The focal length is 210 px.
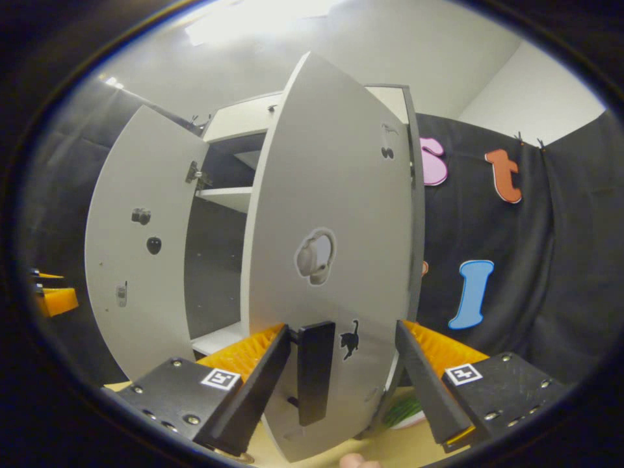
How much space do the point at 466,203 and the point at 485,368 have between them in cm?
74.0

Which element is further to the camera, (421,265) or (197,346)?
(197,346)

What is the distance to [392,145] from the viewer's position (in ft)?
0.90

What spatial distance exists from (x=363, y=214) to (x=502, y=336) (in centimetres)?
92.9

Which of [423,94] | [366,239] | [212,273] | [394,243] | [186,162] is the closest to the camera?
[366,239]

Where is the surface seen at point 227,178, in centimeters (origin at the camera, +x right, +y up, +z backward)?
(-26.2, 19.2, -58.3)

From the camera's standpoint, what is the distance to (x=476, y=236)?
570mm

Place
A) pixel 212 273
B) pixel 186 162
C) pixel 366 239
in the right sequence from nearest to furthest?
pixel 366 239 → pixel 186 162 → pixel 212 273

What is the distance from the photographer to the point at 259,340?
12.0cm

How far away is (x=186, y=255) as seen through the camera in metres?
0.47

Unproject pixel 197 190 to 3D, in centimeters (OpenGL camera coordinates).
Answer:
(-30.6, 13.1, -48.3)

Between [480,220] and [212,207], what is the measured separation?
890mm

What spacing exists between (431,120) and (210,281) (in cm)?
105.0

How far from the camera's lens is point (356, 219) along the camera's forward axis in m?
0.21

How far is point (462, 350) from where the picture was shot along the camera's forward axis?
0.249 ft

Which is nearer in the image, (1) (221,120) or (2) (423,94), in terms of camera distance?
(1) (221,120)

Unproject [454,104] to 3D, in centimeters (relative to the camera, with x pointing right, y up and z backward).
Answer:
(139.3, 155.4, -135.7)

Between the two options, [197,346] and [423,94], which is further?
[423,94]

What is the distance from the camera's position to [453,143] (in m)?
0.60

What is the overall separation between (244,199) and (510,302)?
3.395 feet

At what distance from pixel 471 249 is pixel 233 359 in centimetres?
77.4

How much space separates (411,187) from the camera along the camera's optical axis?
0.31m

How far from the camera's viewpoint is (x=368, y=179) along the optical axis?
0.749 feet
